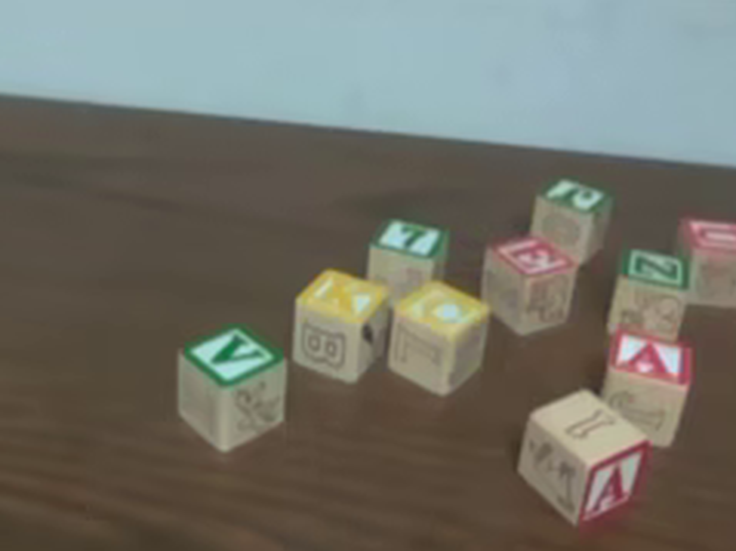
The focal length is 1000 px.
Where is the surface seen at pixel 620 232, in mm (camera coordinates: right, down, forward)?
(133, -24, 543)

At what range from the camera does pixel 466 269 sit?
498mm

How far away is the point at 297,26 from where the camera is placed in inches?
23.66

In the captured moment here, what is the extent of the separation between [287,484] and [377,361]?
0.266ft

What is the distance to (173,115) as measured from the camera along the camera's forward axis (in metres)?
0.628

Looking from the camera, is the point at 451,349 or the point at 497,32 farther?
the point at 497,32

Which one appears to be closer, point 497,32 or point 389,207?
point 389,207

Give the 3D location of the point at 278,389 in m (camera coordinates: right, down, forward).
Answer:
(-0.034, 0.042, 0.378)

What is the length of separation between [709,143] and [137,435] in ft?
1.344

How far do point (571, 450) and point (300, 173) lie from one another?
276 mm

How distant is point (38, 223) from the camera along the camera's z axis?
501 mm

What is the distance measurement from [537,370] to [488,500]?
3.23 inches

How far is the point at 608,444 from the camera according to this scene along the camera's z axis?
351mm

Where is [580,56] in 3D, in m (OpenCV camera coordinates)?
(0.126, -0.131, 0.600)

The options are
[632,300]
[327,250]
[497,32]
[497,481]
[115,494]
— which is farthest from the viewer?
[497,32]

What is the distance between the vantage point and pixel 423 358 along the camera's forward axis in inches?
16.10

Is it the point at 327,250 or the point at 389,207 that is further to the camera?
the point at 389,207

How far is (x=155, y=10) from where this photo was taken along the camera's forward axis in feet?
1.976

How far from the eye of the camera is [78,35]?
0.614m

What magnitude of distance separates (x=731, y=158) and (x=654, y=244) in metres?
0.129

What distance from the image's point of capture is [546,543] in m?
0.352

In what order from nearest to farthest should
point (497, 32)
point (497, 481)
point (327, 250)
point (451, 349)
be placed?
point (497, 481), point (451, 349), point (327, 250), point (497, 32)

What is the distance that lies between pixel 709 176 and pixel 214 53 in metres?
0.311
